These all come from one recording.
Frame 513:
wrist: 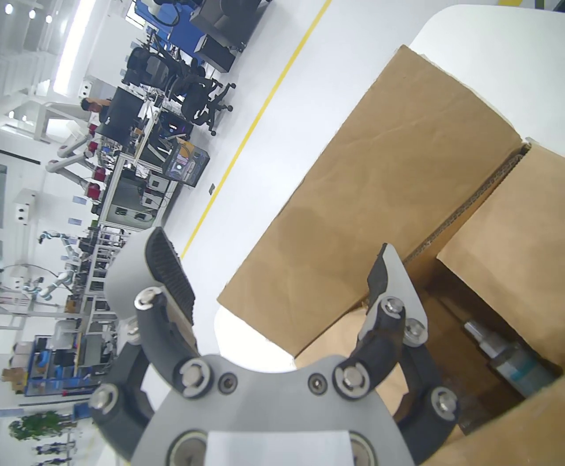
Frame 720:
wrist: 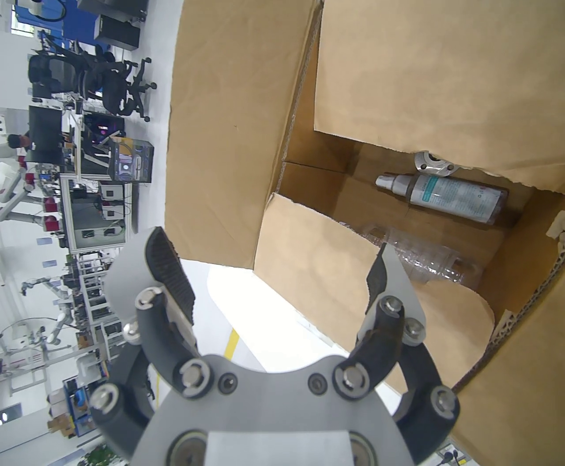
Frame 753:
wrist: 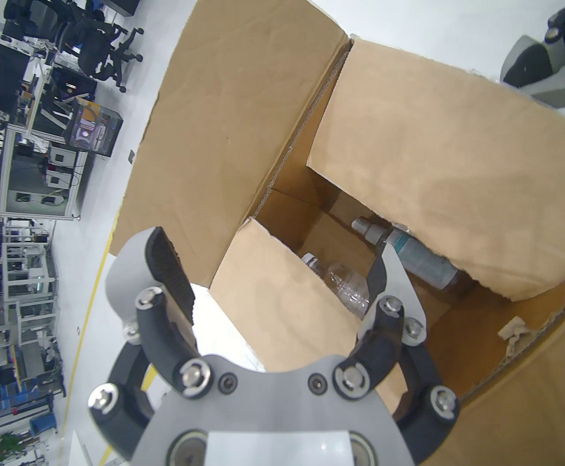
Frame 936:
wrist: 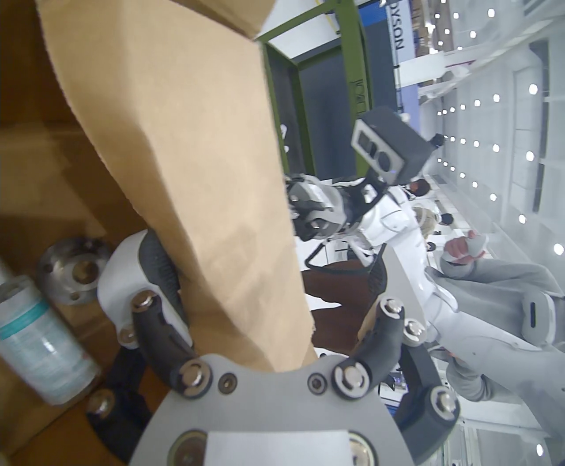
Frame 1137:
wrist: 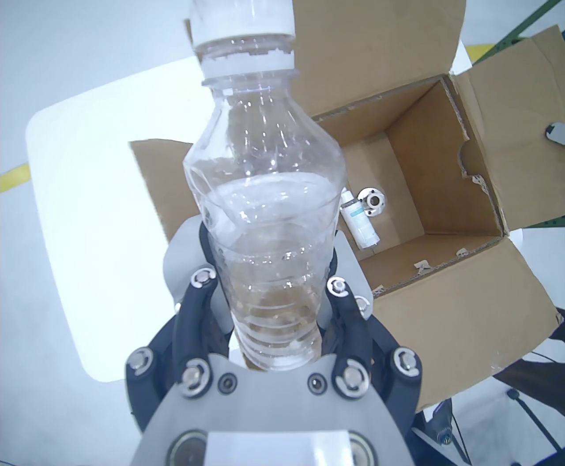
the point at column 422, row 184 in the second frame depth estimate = 0.246 meters
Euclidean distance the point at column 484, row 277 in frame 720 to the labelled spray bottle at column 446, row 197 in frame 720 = 0.100 meters
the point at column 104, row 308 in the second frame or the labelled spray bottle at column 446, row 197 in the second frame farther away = the point at column 104, row 308 in the second frame
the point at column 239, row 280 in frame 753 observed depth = 0.238 meters
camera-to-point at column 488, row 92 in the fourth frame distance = 3.759 meters
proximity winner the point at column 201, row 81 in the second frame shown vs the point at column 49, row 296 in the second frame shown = the point at column 201, row 81 in the second frame shown
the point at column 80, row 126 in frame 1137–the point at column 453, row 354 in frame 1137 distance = 0.726 meters
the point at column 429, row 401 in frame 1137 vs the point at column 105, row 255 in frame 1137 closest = the point at column 429, row 401 in frame 1137
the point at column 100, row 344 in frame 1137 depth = 0.411 meters
